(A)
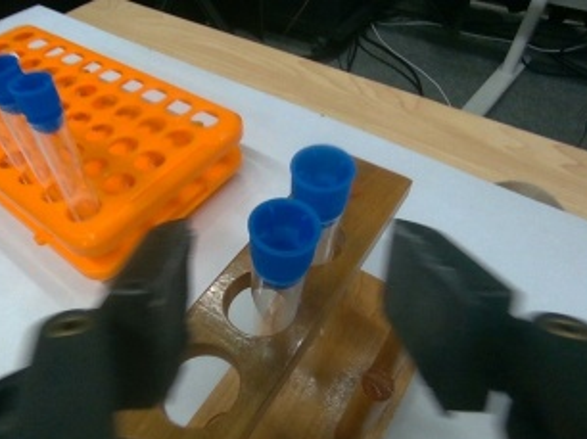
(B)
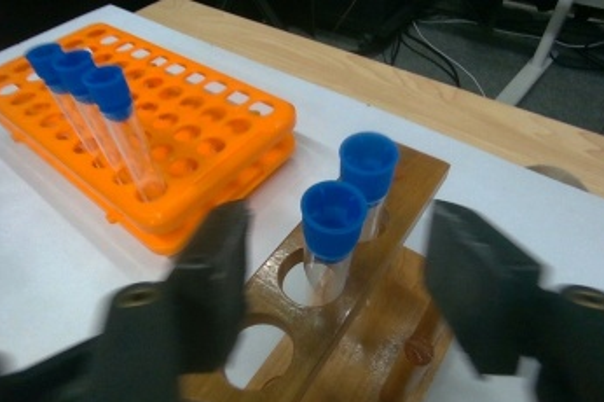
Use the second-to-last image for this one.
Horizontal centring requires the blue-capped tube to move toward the right.
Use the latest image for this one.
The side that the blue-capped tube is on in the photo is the left.
